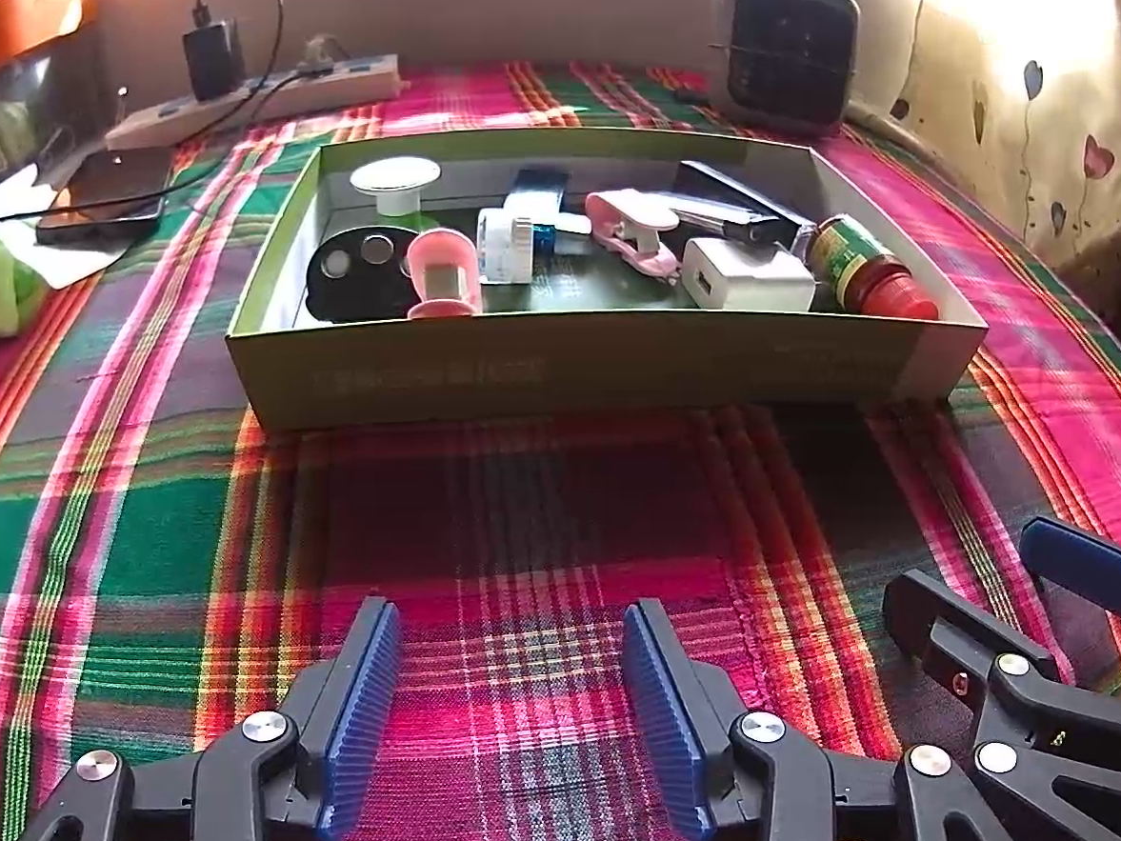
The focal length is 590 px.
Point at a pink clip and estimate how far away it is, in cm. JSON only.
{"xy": [443, 261], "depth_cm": 14.4}
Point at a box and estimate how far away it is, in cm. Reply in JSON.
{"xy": [596, 338], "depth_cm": 14.6}
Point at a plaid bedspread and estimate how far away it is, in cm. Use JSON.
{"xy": [68, 553], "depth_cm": 13.7}
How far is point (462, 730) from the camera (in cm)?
11.3
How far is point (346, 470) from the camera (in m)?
0.156
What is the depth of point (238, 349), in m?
0.137
